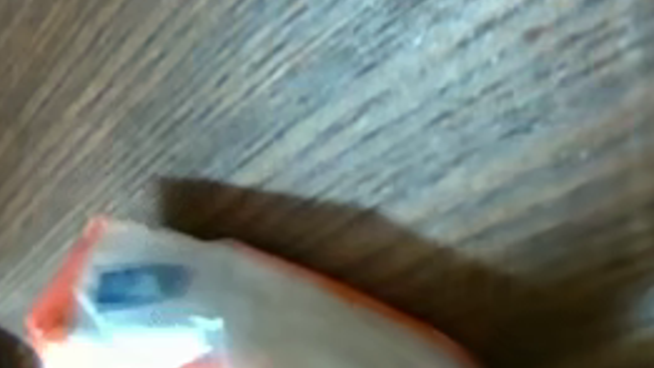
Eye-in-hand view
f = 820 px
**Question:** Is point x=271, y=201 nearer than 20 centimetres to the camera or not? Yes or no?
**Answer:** yes

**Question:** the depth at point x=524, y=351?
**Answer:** around 8.6 centimetres

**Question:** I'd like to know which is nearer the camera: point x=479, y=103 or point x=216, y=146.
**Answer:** point x=479, y=103

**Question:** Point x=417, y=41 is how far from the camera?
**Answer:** around 7.5 centimetres

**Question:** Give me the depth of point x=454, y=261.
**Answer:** around 8.5 centimetres

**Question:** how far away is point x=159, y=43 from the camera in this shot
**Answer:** around 9.3 centimetres

